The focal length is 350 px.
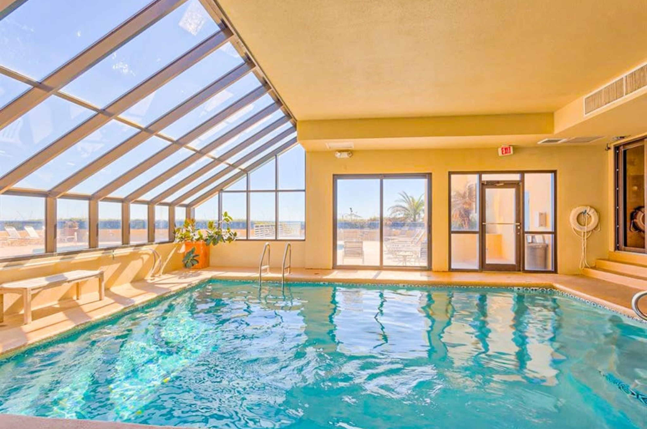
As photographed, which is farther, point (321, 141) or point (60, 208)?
point (321, 141)

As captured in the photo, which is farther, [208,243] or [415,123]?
[208,243]

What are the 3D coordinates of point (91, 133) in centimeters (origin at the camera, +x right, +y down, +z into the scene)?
(-298, -104, 454)

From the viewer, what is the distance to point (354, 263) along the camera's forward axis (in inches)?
328

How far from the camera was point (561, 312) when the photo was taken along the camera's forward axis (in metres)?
5.19

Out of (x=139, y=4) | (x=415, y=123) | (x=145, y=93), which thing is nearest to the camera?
(x=139, y=4)

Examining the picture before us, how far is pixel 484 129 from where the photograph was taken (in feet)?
21.4

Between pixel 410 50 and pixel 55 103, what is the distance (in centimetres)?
395

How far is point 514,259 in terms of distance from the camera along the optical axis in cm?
782

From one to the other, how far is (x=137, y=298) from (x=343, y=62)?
14.9ft

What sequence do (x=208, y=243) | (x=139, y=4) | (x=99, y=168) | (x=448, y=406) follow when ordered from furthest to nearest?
(x=208, y=243), (x=99, y=168), (x=139, y=4), (x=448, y=406)

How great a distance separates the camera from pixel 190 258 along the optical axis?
828 cm

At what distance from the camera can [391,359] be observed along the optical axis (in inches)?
143

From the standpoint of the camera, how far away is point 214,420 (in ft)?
8.56

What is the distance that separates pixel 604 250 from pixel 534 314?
370 centimetres

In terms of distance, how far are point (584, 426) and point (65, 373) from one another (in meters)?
4.28

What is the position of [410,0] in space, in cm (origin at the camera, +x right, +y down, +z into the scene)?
(77, -190, 314)

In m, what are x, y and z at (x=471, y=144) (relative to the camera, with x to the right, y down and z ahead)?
(3.12, -1.47, 7.45)

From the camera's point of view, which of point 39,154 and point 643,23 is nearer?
point 643,23

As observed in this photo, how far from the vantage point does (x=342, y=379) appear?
3.23 metres

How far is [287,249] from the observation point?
6852mm

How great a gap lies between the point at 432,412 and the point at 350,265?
5.63 m

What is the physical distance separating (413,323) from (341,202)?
4080mm
